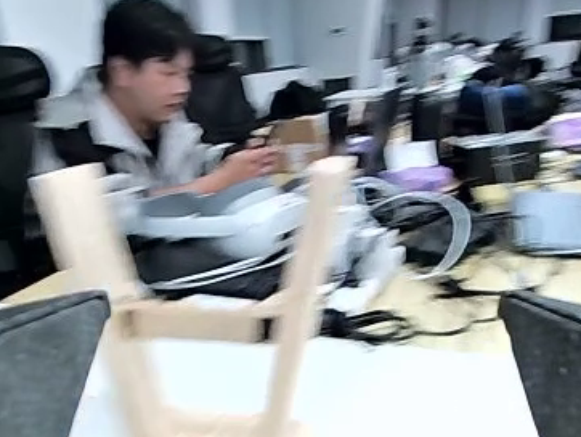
| pixel (195, 201) depth from viewpoint (inches) | 34.9 |
| distance pixel (488, 219) to pixel (257, 249) (inches) | 16.7 |
| viewer distance to pixel (257, 249) (inches) | 26.5 |
| camera range to pixel (344, 424) (inches) | 15.7 |
| estimated depth of pixel (488, 219) (inches) | 33.0 |
| camera depth of pixel (450, 225) (inches) | 31.5 |
| pixel (143, 355) camera range (inches) | 13.8 |
